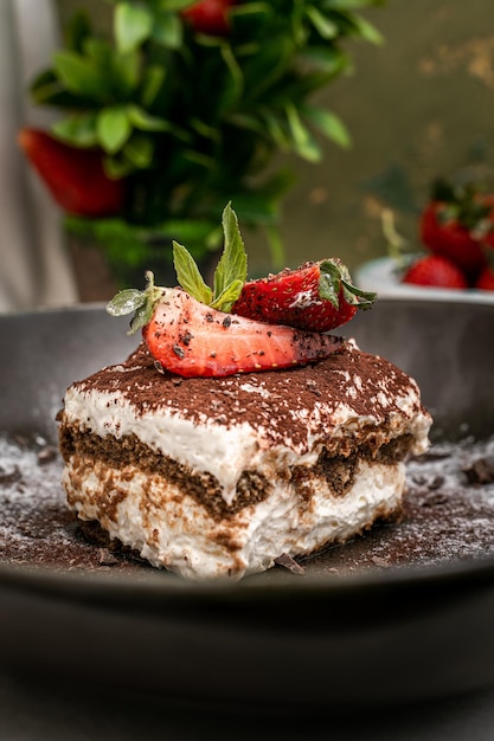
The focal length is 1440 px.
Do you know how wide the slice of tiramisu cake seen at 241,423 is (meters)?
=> 0.068
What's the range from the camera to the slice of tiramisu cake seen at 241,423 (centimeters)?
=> 28.5
